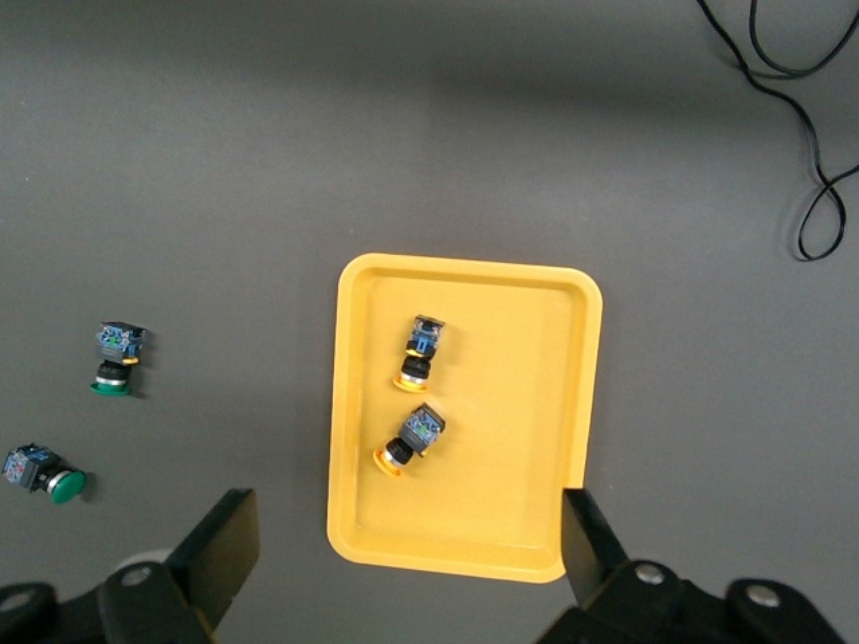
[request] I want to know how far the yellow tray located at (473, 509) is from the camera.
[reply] 57.5 centimeters.
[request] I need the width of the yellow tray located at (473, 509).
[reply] 26.5 centimeters.
